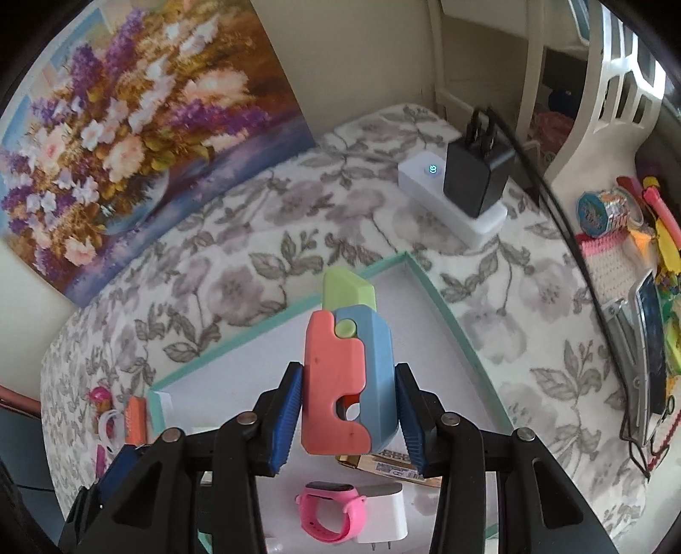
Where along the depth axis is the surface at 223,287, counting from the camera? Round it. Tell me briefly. It's roughly 27 cm from the lens.
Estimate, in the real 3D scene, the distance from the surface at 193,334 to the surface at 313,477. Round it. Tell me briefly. Somewhere around 20 cm.
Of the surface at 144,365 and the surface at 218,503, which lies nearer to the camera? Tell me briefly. That would be the surface at 218,503.
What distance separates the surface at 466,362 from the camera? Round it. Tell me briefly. Maybe 18 cm.
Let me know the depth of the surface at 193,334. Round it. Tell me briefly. Approximately 26 cm.
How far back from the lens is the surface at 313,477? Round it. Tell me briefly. Looks like 18 cm.
